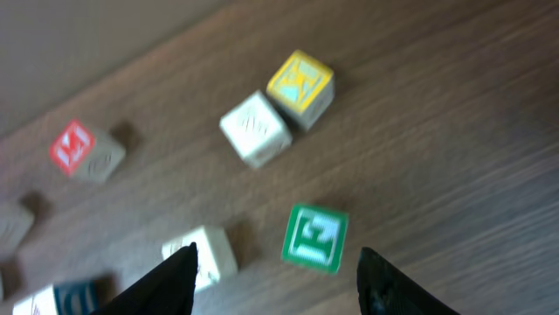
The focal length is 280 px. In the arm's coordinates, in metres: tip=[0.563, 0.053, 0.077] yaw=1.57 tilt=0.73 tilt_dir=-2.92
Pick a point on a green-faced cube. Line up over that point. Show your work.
Green-faced cube: at (317, 226)
Spot straight below the gripper: (297, 253)
Offset right in the picture ≈ 0.010 m
Offset up in the picture ≈ 0.013 m
Picture right, in the arm's axes = (cos(yaw), sin(yaw)) = (cos(1.57), sin(1.57)) = (0.001, 1.000)
Picture up, in the arm's axes = (-sin(yaw), cos(yaw)) = (-1.000, 0.001)
Move = offset right × picture right + offset up × picture up = 0.010 × (0.001, 1.000) + 0.013 × (-1.000, 0.001) = (-0.013, 0.010) m
Target = tip + move = (0.563, 0.053) + (-0.013, 0.010) = (0.550, 0.063) m
Length of the move = √((-0.013)² + 0.010²) = 0.016 m
Lined up before the move (within 0.02 m)? 0.016 < 0.02, so yes
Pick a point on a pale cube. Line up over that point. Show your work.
Pale cube: at (253, 126)
Spot straight below the gripper: (297, 253)
Offset right in the picture ≈ -0.027 m
Offset up in the picture ≈ 0.073 m
Picture right, in the arm's axes = (cos(yaw), sin(yaw)) = (cos(1.57), sin(1.57)) = (0.001, 1.000)
Picture up, in the arm's axes = (-sin(yaw), cos(yaw)) = (-1.000, 0.001)
Move = offset right × picture right + offset up × picture up = -0.027 × (0.001, 1.000) + 0.073 × (-1.000, 0.001) = (-0.073, -0.027) m
Target = tip + move = (0.563, 0.053) + (-0.073, -0.027) = (0.490, 0.026) m
Length of the move = √((-0.073)² + (-0.027)²) = 0.078 m
Lined up before the move (within 0.02 m)? 0.078 ≥ 0.02, so no
